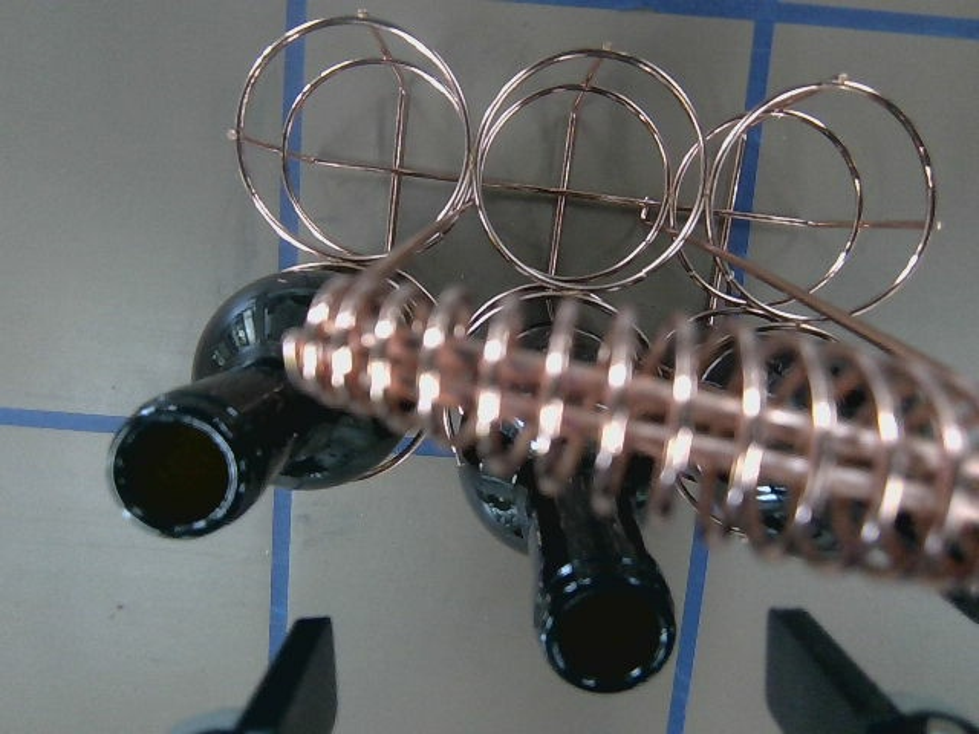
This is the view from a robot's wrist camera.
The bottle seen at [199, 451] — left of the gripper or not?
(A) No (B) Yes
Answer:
(B)
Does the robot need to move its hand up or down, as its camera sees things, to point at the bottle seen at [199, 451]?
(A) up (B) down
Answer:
(A)
